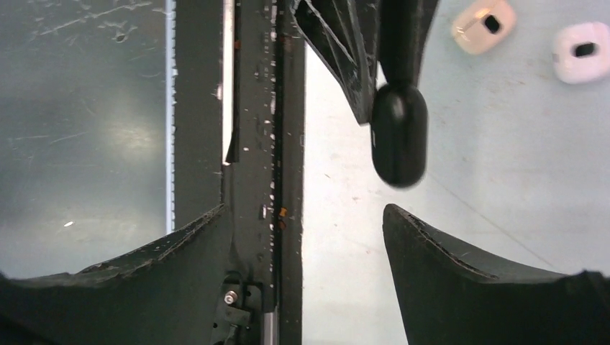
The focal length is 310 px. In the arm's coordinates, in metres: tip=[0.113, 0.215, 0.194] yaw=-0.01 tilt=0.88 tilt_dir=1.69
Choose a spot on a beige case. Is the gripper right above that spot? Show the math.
Beige case: at (475, 39)
Spot straight below the gripper: (334, 187)
Gap right in the image ≈ 0.138 m
Gap up in the image ≈ 0.144 m
Image right, in the arm's axes = (cos(yaw), sin(yaw)) = (cos(-0.01), sin(-0.01)) = (1.000, -0.010)
Image up, in the arm's axes = (-sin(yaw), cos(yaw)) = (0.010, 1.000)
Move = gap right × image right + gap up × image up = 0.138 × (1.000, -0.010) + 0.144 × (0.010, 1.000) = (0.139, 0.143) m
Target = tip + move = (0.113, 0.215) + (0.139, 0.143) = (0.252, 0.358) m
Distance to move = √(0.139² + 0.143²) = 0.199 m
Lined up (within 0.02 m)? 0.199 ≥ 0.02, so no
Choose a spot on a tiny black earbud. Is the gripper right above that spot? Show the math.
Tiny black earbud: at (399, 122)
Spot straight below the gripper: (334, 187)
Gap right in the image ≈ 0.047 m
Gap up in the image ≈ 0.044 m
Image right, in the arm's axes = (cos(yaw), sin(yaw)) = (cos(-0.01), sin(-0.01)) = (1.000, -0.010)
Image up, in the arm's axes = (-sin(yaw), cos(yaw)) = (0.010, 1.000)
Move = gap right × image right + gap up × image up = 0.047 × (1.000, -0.010) + 0.044 × (0.010, 1.000) = (0.047, 0.044) m
Target = tip + move = (0.113, 0.215) + (0.047, 0.044) = (0.160, 0.259) m
Distance to move = √(0.047² + 0.044²) = 0.064 m
Lined up (within 0.02 m)? 0.064 ≥ 0.02, so no
